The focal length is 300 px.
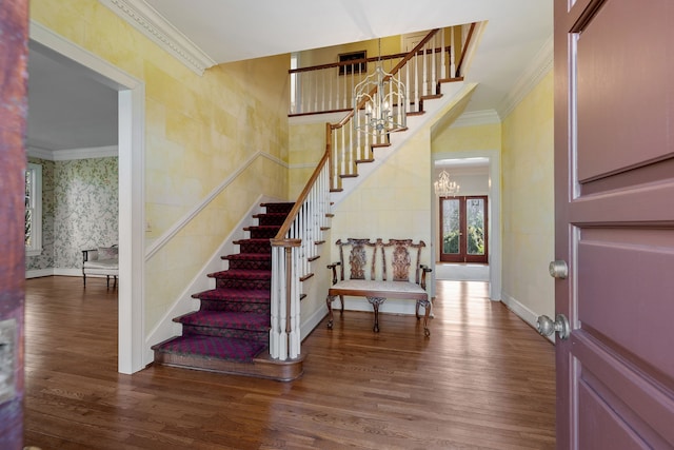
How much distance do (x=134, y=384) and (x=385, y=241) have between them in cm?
316

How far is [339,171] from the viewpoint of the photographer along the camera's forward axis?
5.02 metres

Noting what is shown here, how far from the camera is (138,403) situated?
2033 millimetres

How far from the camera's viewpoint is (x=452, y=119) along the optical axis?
4711 mm

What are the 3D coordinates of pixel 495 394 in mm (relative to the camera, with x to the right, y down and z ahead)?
(1129, 1207, 2104)

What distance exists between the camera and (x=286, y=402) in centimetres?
203

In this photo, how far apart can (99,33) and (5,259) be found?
8.80 ft

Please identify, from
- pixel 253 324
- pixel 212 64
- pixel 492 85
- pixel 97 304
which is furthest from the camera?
pixel 97 304

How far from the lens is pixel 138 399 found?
207 cm

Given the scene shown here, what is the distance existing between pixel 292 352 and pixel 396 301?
2.08 metres

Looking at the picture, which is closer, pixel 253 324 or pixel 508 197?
pixel 253 324

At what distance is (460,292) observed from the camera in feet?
17.8

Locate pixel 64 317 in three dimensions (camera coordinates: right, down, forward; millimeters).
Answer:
(-3567, 1214, 3871)

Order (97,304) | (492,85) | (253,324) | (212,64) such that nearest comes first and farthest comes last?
(253,324)
(212,64)
(492,85)
(97,304)

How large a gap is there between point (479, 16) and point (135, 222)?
134 inches

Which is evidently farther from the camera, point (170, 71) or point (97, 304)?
point (97, 304)

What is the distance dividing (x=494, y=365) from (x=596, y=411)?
2112mm

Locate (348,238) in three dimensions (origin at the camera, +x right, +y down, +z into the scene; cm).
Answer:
(16, 20, 431)

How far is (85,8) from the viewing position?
209 cm

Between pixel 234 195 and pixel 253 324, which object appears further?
pixel 234 195

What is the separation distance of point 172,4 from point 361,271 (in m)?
3.47

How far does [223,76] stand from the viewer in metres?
3.63

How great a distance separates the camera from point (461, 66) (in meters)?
3.90
